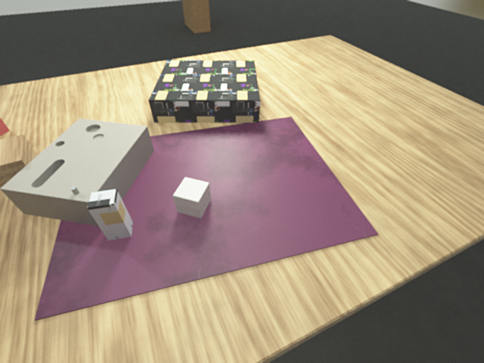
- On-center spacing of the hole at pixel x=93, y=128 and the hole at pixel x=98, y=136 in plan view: 0.029 m
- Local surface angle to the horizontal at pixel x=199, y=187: 0 deg
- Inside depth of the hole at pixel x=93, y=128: 0.008 m
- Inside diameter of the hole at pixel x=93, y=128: 0.022 m
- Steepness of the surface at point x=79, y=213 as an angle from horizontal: 90 deg
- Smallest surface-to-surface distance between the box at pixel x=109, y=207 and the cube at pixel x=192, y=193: 0.060 m
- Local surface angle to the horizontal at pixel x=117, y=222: 90 deg
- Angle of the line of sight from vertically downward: 45 deg
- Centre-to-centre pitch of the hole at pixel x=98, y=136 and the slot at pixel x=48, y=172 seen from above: 0.088 m
